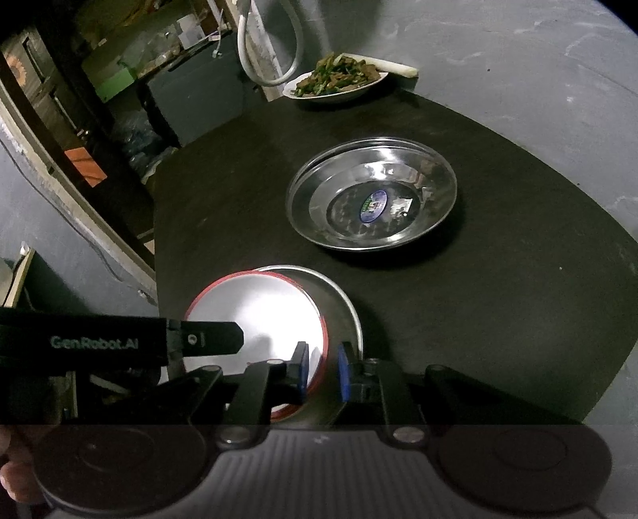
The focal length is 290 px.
Prompt: So how far is the point at (327, 156) from the point at (412, 334) in millimeters? Roughly is fine. Say it as you would aloud.
Response: two hundred eighteen millimetres

Prompt: Now find how far the point at (195, 239) is from the point at (201, 93). (in millimeters) Roughly is fine. Say it as you would aloud.
Response: nine hundred fifty-nine millimetres

Prompt: Between the point at (441, 42) and the point at (490, 193), what's the distance in millimeters? Roughly is fine. Say it as you would aloud.
Response: two hundred fifty-three millimetres

